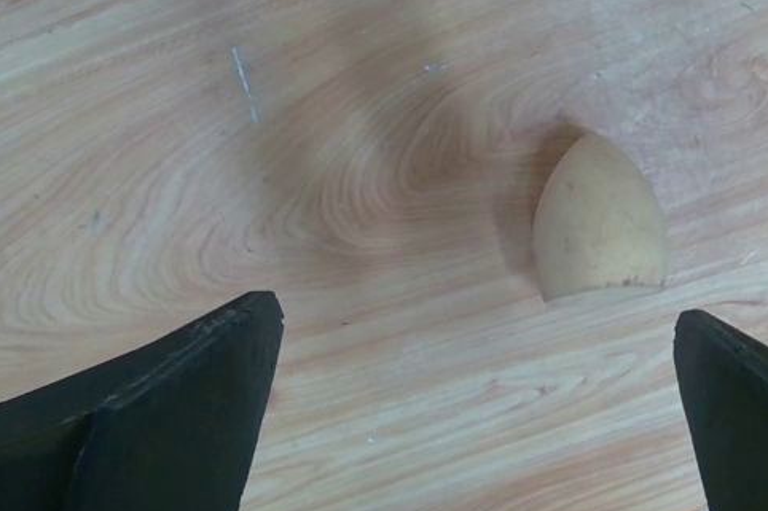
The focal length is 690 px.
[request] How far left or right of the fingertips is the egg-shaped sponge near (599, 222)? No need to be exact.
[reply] Right by 33 millimetres
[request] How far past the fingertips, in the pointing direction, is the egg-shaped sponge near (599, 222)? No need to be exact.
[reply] About 42 millimetres
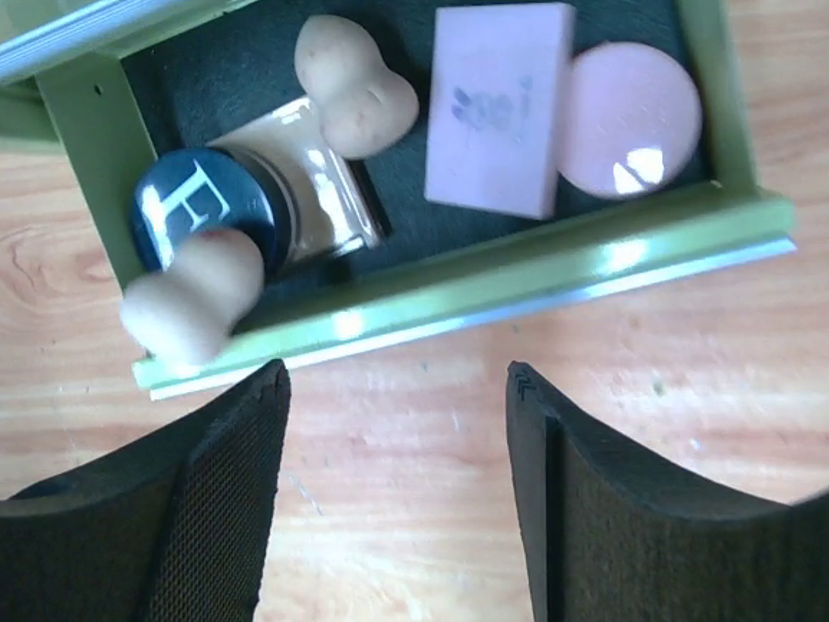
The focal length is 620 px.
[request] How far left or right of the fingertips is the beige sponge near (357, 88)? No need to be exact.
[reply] Left by 19 millimetres
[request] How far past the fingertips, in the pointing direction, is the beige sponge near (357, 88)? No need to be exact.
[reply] About 120 millimetres
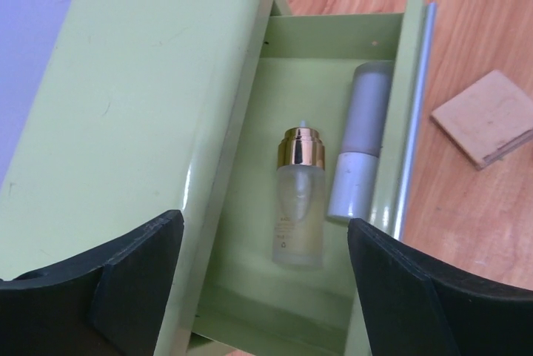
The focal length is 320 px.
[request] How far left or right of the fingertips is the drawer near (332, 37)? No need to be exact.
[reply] Right by 49 millimetres
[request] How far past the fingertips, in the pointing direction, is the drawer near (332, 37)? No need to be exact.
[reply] About 165 millimetres
